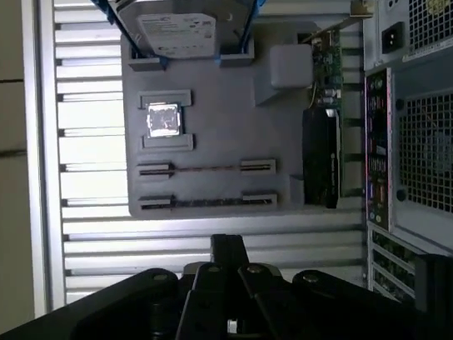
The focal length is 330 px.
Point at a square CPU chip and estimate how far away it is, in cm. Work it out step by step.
Pixel: (163, 118)
Edges: (146, 120), (181, 120)
Span in the image = 181 - 146 = 35 px
Actual span: about 3.6 cm
Distance from the camera = focal length * actual span / span in the image = 330 * 3.6 / 35 = 33.9 cm
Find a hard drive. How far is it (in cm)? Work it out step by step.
Pixel: (180, 12)
Edges: (104, 12), (259, 8)
Span in the image = sqrt((259 - 104)^2 + (12 - 8)^2) = 155 px
Actual span: about 10.9 cm
Distance from the camera = focal length * actual span / span in the image = 330 * 10.9 / 155 = 23.2 cm
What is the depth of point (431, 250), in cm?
25.7
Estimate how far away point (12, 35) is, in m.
1.161
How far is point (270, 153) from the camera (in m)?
0.359
